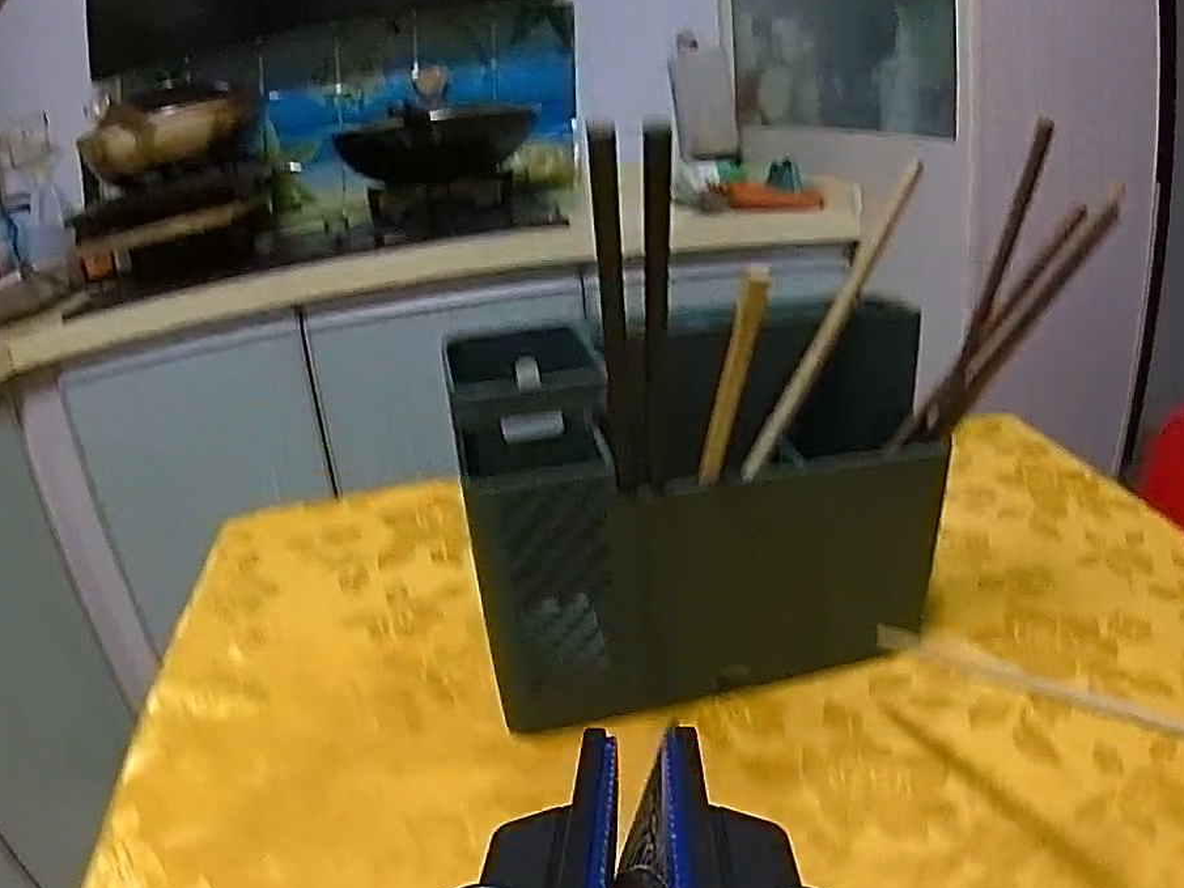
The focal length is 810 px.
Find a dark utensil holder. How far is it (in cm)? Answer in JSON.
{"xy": [620, 602], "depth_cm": 32.9}
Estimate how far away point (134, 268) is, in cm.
102.9
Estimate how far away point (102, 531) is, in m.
0.974
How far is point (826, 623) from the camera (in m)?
0.365
